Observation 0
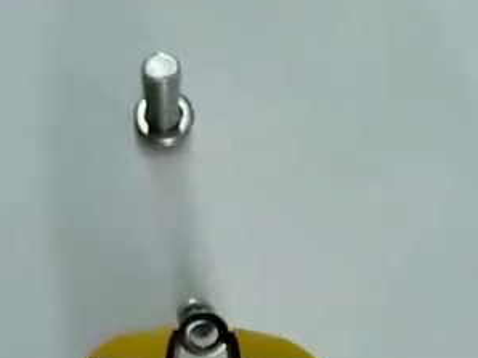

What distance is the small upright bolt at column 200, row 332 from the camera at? About 4.9 inches
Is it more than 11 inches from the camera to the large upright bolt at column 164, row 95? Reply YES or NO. NO
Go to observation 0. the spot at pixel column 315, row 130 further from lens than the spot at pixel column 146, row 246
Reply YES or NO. YES
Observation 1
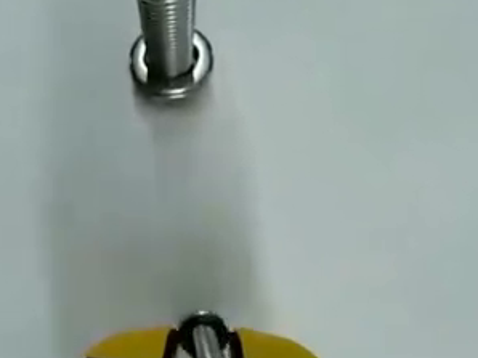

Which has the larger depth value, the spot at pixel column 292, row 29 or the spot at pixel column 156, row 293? The spot at pixel column 292, row 29
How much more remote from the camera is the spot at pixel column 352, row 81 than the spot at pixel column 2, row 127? About 1.3 inches
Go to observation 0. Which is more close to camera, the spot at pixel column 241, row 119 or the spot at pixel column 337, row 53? The spot at pixel column 241, row 119
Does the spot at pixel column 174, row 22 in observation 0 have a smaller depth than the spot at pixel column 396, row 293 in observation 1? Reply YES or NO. NO
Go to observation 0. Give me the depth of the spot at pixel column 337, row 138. About 9.2 inches
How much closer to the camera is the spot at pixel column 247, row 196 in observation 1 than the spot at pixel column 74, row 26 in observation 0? 3.1 inches
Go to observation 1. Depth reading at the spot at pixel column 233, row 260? About 5.5 inches
